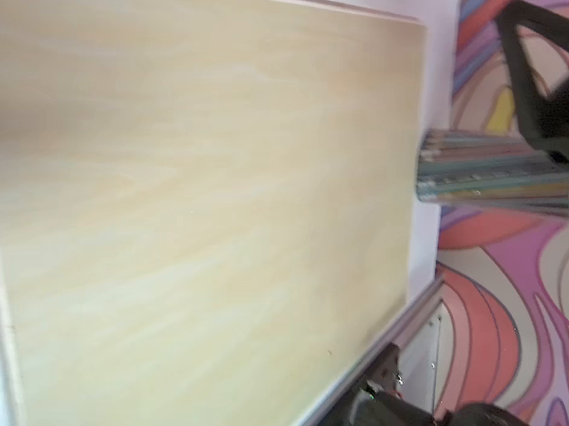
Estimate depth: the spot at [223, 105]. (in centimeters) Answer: 22.2
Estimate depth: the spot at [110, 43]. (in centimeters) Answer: 15.7
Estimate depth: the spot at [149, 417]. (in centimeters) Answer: 20.9
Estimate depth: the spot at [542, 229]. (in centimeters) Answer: 63.4
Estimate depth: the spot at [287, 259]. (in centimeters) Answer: 30.1
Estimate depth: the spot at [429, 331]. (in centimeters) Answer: 67.4
